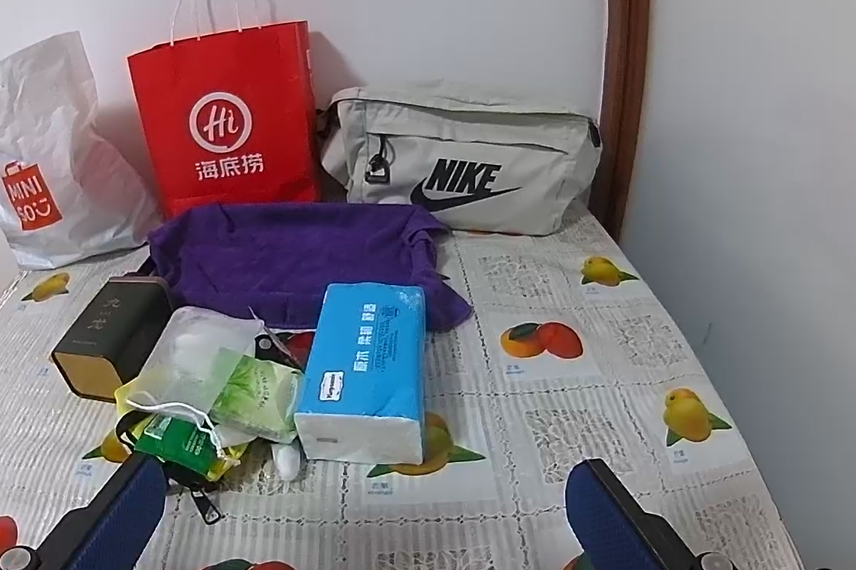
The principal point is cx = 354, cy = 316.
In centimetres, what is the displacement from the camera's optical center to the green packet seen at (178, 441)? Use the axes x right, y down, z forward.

(-13.4, 8.4, 31.3)

